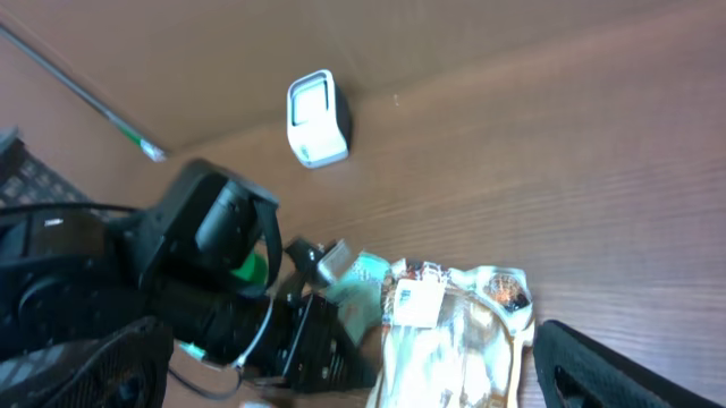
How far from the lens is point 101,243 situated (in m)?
0.215

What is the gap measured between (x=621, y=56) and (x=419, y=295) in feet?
1.278

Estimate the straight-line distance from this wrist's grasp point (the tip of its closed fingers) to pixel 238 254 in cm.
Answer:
17.6

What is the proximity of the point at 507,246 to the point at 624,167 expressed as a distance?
0.457ft

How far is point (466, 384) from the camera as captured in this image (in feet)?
0.953

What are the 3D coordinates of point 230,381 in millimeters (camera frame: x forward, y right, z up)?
(436, -154, -213)

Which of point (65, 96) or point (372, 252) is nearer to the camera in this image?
point (372, 252)

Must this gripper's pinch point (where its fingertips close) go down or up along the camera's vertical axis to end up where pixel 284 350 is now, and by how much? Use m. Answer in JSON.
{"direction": "down", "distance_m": 0.074}

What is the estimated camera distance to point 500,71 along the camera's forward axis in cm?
53.3

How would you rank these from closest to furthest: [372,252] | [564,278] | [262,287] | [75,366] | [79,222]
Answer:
1. [75,366]
2. [79,222]
3. [262,287]
4. [564,278]
5. [372,252]

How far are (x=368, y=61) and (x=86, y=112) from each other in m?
0.764

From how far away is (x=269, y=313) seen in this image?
27.5 centimetres

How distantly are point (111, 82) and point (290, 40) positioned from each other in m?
0.486

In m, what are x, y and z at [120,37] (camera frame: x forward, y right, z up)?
(0.710, -0.465, 0.321)

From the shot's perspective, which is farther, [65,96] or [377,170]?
[65,96]

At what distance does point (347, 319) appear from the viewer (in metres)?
0.373

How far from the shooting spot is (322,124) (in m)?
0.562

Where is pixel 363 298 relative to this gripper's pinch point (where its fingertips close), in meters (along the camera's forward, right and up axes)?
(0.294, 0.004, -0.067)

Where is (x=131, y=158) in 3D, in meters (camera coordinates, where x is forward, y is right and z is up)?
(1.024, -0.641, 0.125)

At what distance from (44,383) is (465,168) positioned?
1.455 feet

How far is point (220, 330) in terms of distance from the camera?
0.835ft

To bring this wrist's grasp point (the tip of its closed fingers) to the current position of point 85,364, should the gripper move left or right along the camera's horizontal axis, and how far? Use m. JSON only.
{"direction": "left", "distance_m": 0.051}

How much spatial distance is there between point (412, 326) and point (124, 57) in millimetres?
793

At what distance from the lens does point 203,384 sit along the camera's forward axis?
0.451m

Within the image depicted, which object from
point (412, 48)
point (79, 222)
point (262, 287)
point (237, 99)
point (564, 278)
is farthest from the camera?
point (237, 99)

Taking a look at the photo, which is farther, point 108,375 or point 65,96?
point 65,96

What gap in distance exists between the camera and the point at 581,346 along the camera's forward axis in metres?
0.076
